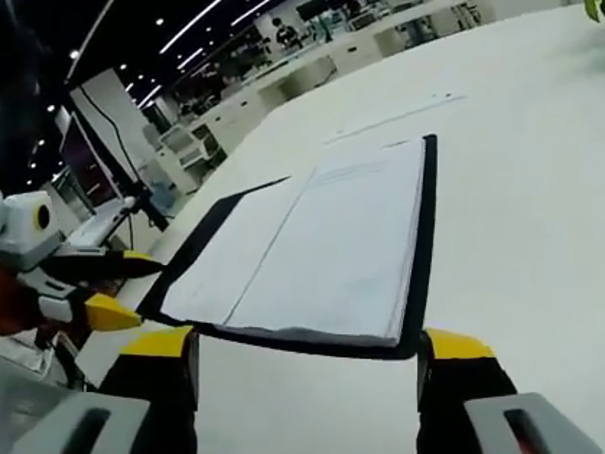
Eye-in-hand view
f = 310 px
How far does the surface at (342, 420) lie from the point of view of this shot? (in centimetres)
18.2

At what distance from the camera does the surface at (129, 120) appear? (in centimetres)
395.3

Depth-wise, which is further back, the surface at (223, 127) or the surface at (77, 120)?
surface at (223, 127)

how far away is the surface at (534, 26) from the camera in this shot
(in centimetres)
51.2

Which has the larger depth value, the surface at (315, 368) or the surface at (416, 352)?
surface at (315, 368)

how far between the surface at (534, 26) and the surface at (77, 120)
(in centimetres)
117.5

